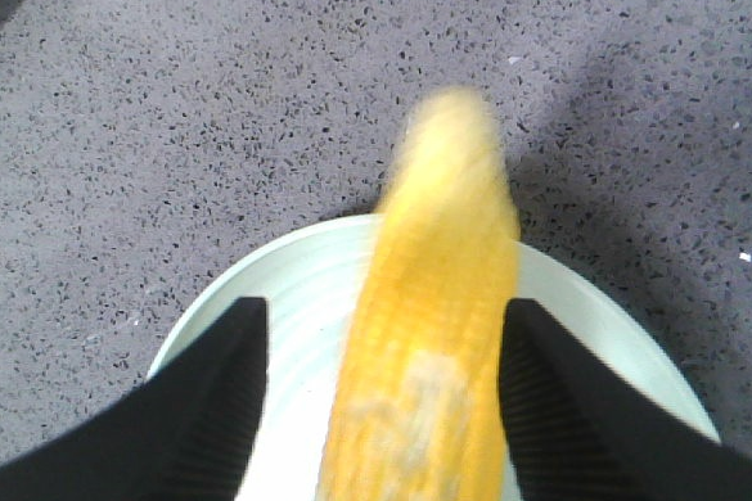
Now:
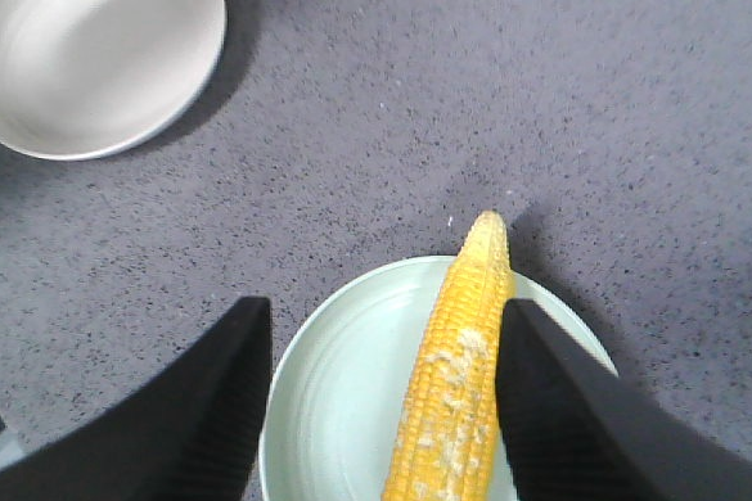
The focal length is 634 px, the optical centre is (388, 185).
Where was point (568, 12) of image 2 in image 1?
out of view
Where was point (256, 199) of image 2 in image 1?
[108, 117]
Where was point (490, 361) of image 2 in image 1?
[449, 440]
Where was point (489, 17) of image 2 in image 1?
out of view
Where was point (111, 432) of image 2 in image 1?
on the gripper
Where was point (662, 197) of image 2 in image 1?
out of view
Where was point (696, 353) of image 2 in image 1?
out of view
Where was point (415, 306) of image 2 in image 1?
[350, 291]
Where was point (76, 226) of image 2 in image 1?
out of view
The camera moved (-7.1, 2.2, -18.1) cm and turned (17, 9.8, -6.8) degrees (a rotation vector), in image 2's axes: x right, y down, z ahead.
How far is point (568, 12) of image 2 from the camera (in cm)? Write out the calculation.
In image 1: out of view, so can't triangulate
Estimated depth ~ 44.5 cm
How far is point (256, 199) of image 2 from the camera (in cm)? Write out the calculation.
In image 1: (108, 117)
Lens distortion: small
With the camera's turn undone = (108, 117) rotated by (-17, -9.8, 6.8) degrees = (-36, 266)
Parallax in x = -36 - 256 = -292 px
Pixels from centre = -36 - 388 = -424 px
Depth = (focal length * move right - pixels from centre * move ahead) / parallax = (634 * (-7.1) - (-424) * (-18.1)) / (-292) = (-4501.4 - 7674.4) / (-292) = -12175.8 / (-292) = 41.7 cm
